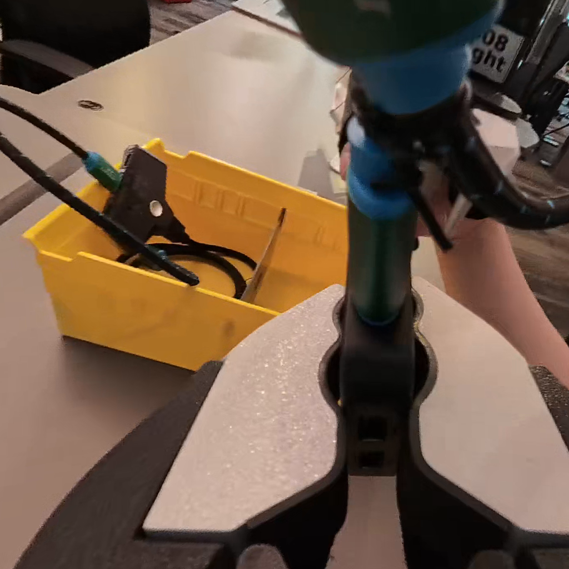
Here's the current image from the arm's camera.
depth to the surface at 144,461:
8 centimeters
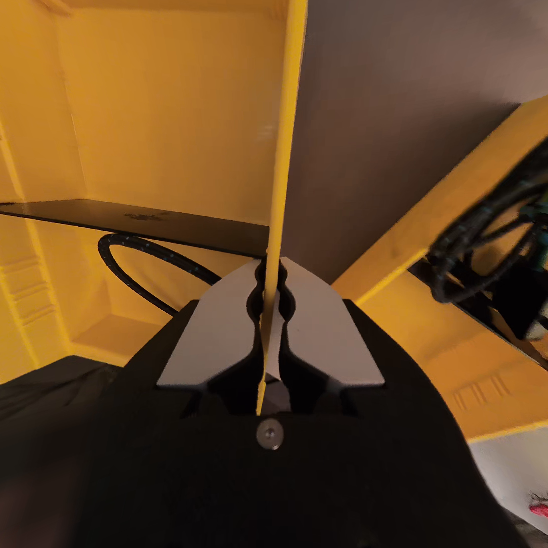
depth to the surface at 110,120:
18 centimeters
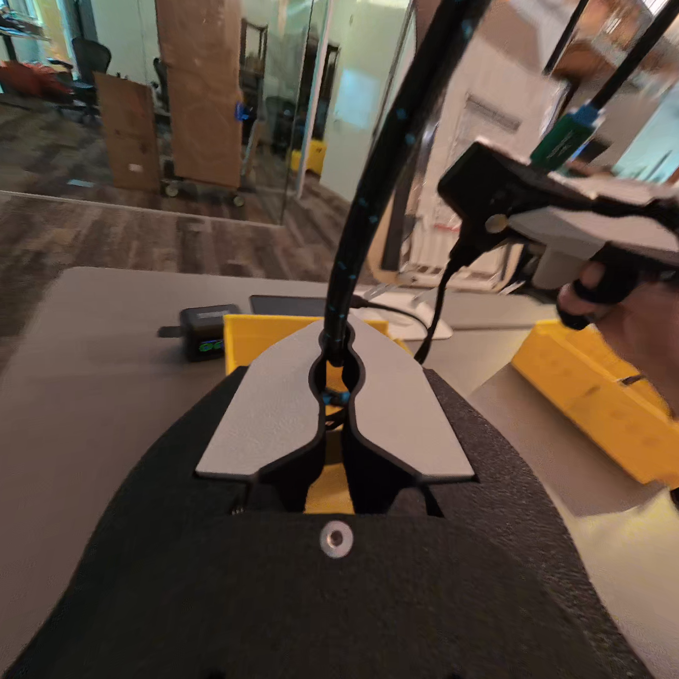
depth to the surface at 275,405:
8 centimeters
